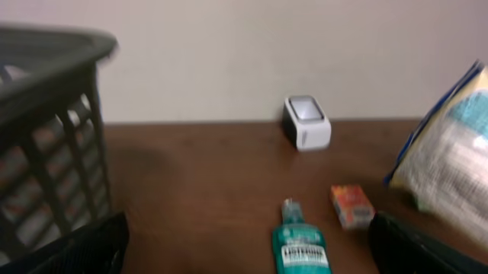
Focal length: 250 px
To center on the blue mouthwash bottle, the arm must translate right.
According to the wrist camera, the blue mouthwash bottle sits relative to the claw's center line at 201 mm down.
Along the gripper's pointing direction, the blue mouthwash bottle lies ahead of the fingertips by 165 mm.
